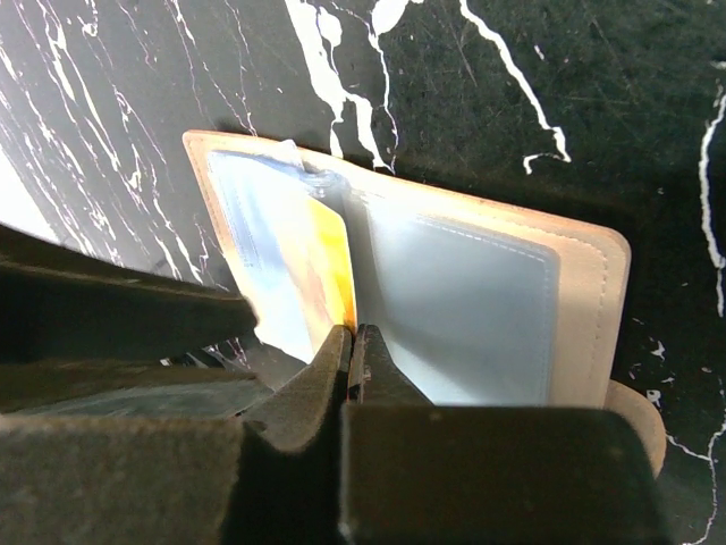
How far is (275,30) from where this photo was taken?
5.15 inches

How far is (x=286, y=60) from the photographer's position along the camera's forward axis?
134 millimetres

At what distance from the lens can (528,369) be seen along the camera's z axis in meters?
0.116

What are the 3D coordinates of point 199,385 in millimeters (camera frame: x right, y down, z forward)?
(-44, 30, 134)

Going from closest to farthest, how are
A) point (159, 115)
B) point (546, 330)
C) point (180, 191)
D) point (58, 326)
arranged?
point (546, 330) < point (58, 326) < point (159, 115) < point (180, 191)

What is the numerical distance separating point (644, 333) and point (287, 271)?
11.8 cm

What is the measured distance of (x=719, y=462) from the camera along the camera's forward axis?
100 millimetres

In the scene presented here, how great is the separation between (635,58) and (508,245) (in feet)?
0.135

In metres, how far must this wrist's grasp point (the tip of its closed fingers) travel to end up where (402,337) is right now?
0.014

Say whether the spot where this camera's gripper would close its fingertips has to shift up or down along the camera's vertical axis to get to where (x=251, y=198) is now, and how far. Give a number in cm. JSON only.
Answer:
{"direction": "up", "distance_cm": 4.5}

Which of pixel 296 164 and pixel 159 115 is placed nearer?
pixel 296 164

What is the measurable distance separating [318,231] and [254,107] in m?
0.045

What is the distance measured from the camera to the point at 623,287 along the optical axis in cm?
9.1

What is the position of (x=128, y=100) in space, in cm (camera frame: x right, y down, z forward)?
(-10.6, -7.8, 22.6)

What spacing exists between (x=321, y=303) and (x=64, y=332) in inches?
3.04

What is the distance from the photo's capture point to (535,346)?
11.0cm

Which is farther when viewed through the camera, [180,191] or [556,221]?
[180,191]

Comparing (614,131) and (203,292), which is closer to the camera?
(614,131)

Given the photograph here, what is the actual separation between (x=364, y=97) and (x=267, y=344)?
0.539ft

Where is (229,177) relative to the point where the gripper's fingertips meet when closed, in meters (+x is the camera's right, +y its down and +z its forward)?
(-0.044, -0.052, 0.026)

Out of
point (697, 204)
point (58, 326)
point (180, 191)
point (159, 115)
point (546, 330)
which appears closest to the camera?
point (697, 204)

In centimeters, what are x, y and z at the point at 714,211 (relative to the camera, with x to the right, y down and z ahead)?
(5.7, -1.0, 7.7)

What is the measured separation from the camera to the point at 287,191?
0.498 ft

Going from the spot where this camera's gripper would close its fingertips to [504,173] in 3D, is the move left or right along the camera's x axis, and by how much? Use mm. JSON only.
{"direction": "right", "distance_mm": 32}

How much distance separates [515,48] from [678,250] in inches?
1.83

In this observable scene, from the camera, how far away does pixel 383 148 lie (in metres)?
0.125

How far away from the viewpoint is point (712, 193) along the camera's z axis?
76 mm
